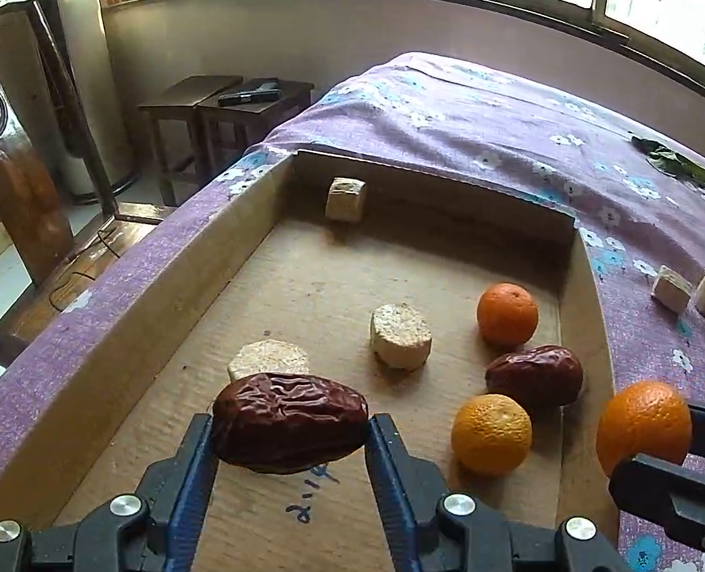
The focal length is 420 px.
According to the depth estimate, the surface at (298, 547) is 128 millimetres from the camera.
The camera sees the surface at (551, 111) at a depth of 550 millimetres.
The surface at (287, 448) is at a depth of 100 millimetres.
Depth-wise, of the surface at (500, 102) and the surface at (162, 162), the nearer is the surface at (500, 102).
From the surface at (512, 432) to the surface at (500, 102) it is 531 millimetres.
